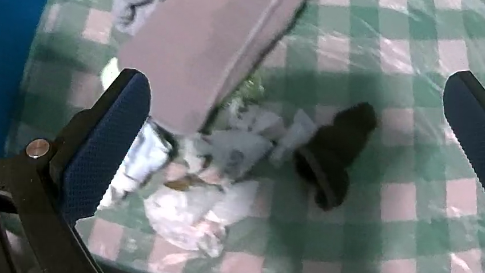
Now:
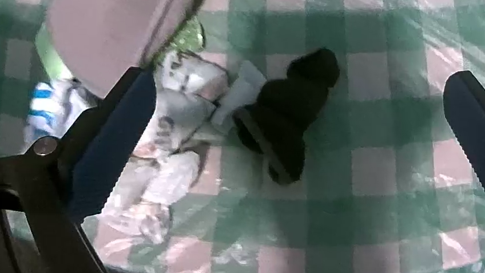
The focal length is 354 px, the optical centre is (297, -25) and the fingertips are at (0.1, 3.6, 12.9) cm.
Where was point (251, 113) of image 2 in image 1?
[311, 150]
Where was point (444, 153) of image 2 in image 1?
[455, 190]
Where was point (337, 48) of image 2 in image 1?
[374, 103]
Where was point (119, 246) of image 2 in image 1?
[175, 260]
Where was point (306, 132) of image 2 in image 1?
[349, 168]
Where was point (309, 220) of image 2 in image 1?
[344, 240]
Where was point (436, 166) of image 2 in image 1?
[448, 199]
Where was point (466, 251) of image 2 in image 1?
[471, 269]
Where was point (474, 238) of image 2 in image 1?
[477, 259]
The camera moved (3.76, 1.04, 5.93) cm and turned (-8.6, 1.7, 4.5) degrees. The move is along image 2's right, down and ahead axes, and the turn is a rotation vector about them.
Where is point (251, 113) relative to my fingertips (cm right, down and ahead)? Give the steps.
Match in image 1: (311, 150)
Lens distortion: too large to triangulate
Estimated depth ~ 19.2 cm
Right of the camera ~ -2.6 cm
Down from the camera ~ 8.0 cm
From the fingertips = (right, down, depth) - fingertips = (-2.6, 8.0, 19.2) - (0.1, 3.6, 12.9) = (-2.7, 4.4, 6.3) cm
Would closing now pinch that exact spot? no
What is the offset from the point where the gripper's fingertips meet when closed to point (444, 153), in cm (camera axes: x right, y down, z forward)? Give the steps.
Match in image 1: (455, 190)
Lens distortion: too large to triangulate
Estimated depth ~ 21.4 cm
Right of the camera ~ 10.5 cm
Down from the camera ~ 12.7 cm
From the fingertips = (right, down, depth) - fingertips = (10.5, 12.7, 21.4) - (0.1, 3.6, 12.9) = (10.4, 9.1, 8.5) cm
Would closing now pinch that exact spot? no
